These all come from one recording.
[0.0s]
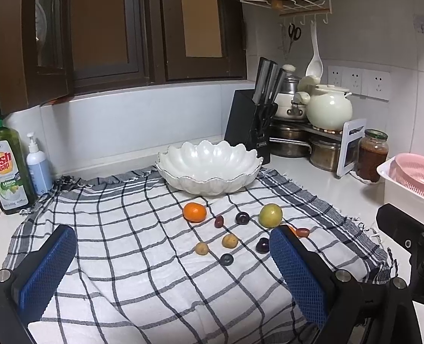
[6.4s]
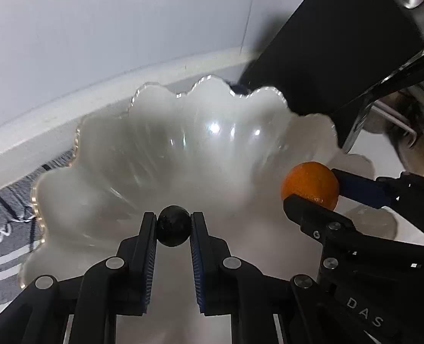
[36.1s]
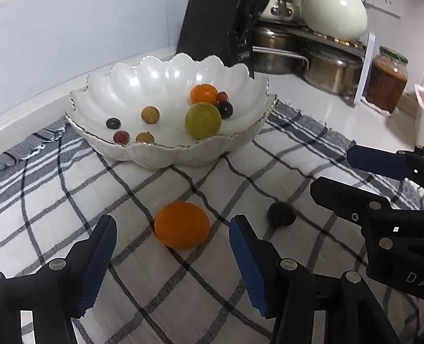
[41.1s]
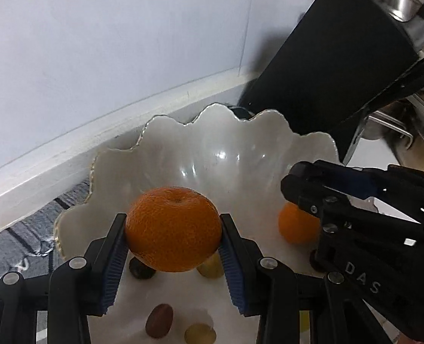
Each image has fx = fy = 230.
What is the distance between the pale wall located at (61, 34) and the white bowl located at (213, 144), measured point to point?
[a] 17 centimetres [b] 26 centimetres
a
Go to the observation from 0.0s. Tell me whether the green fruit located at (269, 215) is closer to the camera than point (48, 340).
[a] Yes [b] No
b
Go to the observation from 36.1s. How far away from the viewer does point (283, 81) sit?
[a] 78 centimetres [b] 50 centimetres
b
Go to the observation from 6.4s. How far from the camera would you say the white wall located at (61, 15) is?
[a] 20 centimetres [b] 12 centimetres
b
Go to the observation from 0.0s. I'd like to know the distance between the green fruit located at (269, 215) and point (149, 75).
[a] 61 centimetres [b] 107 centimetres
a
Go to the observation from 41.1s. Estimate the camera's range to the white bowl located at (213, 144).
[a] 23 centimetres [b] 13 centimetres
a
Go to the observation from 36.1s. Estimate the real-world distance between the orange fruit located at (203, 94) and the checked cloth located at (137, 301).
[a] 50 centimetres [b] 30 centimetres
b
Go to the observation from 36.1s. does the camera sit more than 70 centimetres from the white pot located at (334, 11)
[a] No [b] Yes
a
